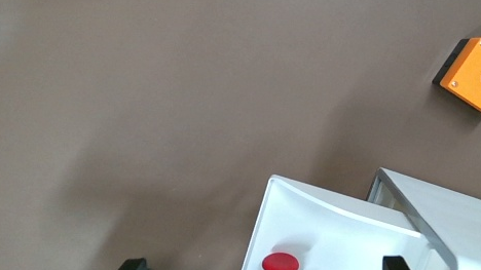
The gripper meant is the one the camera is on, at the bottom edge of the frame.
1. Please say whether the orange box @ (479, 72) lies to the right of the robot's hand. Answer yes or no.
yes
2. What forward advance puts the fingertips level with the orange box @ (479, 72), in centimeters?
32.6 cm
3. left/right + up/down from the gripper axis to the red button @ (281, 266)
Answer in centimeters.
0.3 cm to the right, then 11.9 cm down
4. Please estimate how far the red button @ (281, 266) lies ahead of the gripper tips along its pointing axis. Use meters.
0.233 m
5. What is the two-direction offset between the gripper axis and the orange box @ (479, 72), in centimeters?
24.3 cm to the right, then 8.0 cm up
